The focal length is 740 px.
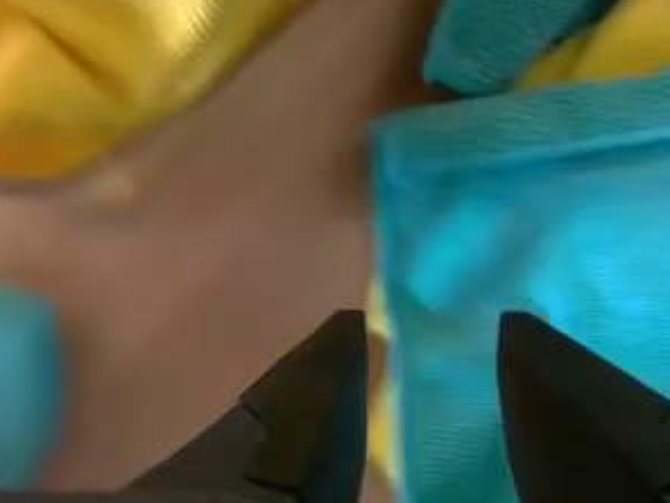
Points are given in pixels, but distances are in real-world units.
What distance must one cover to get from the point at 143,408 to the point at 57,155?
10.1 cm

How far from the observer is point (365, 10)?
0.948ft

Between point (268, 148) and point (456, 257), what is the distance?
0.265 ft

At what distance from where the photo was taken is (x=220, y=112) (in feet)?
0.897

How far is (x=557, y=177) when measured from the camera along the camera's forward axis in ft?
0.838

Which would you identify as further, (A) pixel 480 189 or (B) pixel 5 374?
(A) pixel 480 189

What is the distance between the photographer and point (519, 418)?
0.302ft

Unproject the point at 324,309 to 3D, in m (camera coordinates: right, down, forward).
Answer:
(-0.003, 0.021, 0.270)

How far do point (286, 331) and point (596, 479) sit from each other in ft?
0.660

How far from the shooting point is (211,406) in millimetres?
259

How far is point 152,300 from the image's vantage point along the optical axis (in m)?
0.261

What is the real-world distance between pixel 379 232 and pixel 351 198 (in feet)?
0.071

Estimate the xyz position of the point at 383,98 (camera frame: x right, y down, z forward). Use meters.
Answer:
(0.019, -0.060, 0.285)

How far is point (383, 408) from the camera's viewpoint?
262mm

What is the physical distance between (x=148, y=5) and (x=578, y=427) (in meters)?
0.143

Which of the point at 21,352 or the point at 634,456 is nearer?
the point at 634,456

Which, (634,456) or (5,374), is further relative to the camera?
(5,374)

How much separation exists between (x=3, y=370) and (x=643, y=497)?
206 mm

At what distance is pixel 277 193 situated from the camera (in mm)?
273

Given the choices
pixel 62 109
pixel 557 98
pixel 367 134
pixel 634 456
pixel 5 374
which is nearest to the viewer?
pixel 634 456

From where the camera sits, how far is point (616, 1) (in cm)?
28.1

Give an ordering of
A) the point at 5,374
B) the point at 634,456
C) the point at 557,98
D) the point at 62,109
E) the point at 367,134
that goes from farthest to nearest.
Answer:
the point at 367,134 > the point at 557,98 > the point at 5,374 > the point at 62,109 > the point at 634,456

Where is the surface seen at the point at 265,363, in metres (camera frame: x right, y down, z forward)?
(-0.024, 0.040, 0.264)
